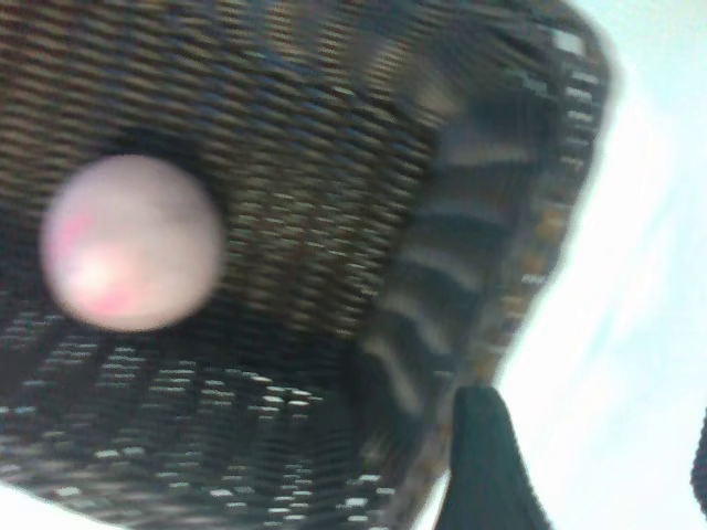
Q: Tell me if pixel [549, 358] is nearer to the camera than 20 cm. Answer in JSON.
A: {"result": false}
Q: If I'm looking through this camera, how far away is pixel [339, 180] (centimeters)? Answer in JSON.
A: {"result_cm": 27}
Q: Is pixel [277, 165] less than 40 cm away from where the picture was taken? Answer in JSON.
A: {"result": true}
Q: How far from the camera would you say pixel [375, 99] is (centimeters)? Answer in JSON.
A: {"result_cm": 26}
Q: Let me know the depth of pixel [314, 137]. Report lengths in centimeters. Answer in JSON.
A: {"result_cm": 26}
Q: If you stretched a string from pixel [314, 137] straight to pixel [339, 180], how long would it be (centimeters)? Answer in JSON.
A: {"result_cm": 2}
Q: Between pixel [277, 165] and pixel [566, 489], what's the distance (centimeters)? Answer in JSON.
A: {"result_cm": 22}
